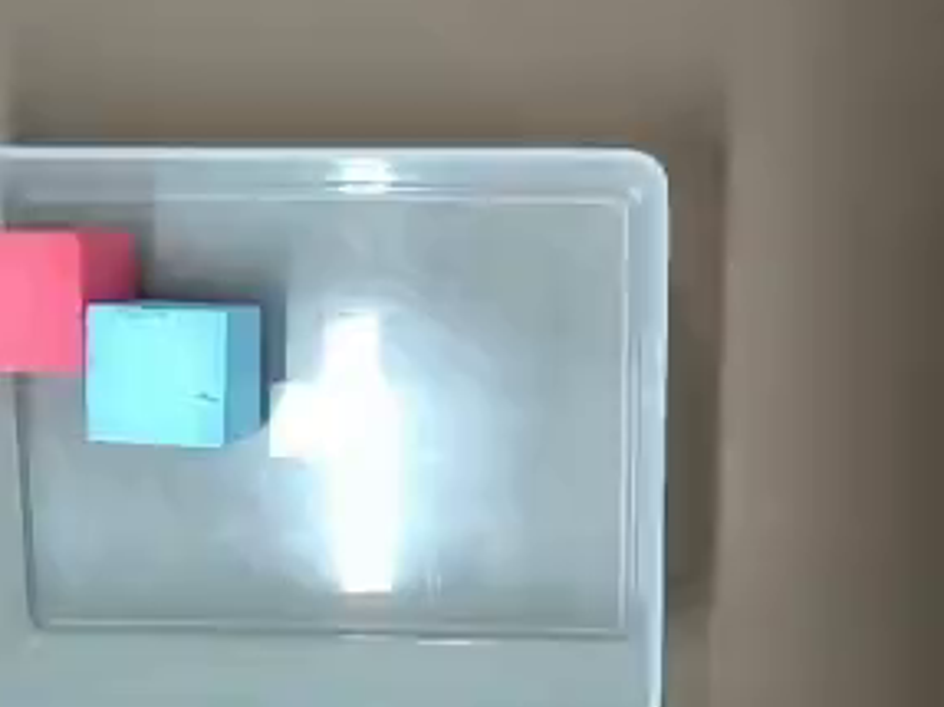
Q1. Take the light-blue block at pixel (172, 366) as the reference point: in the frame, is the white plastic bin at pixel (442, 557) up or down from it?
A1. down

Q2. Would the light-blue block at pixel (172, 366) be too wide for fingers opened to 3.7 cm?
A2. yes

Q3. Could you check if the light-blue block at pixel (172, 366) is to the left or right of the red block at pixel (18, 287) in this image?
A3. right

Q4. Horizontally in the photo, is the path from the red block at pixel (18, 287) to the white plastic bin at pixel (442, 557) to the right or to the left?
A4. right

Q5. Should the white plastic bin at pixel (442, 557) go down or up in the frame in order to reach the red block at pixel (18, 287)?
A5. up

